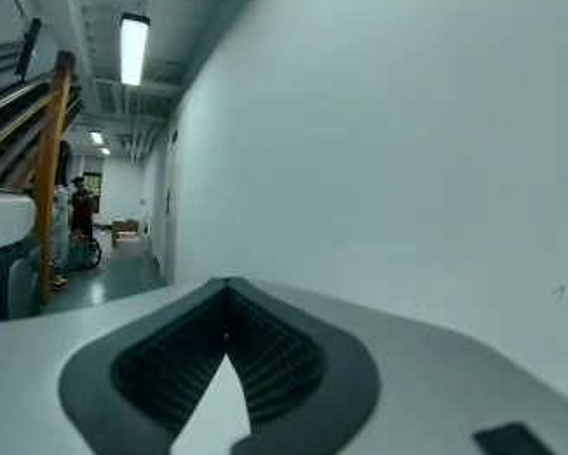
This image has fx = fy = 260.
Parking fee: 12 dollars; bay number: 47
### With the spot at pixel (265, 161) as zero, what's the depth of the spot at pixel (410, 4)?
-0.59 metres, approximately.

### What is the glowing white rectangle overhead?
A ceiling light

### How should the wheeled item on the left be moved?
Hold it steady and roll it slowly, keeping clear of the people nearby.

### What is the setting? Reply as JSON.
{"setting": "indoor corridor"}

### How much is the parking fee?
The parking fee is 12 dollars.

